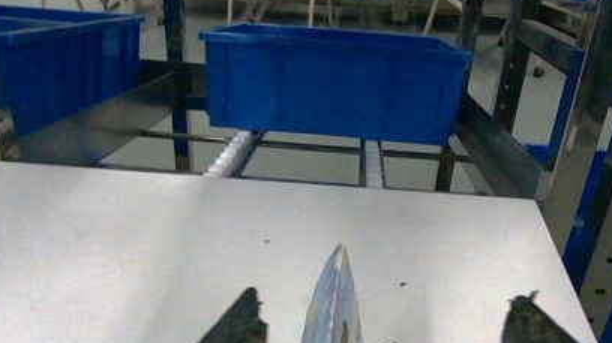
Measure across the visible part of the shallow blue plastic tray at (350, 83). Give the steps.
Physical size ≈ 44.4 cm
Opposite edges: (206, 73), (460, 92)
Apparent size = √((460 − 206)² + (92 − 73)²) = 255 px
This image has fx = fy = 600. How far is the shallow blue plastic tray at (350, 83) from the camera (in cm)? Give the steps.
Distance from the camera = focal length × physical size / apparent size = 600 × 44.4 / 255 = 104.5 cm
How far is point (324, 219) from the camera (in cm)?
60.8
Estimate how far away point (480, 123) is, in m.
1.108
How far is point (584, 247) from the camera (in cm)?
73.3
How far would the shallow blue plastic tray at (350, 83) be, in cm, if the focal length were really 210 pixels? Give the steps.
Distance from the camera = focal length × physical size / apparent size = 210 × 44.4 / 255 = 36.6 cm
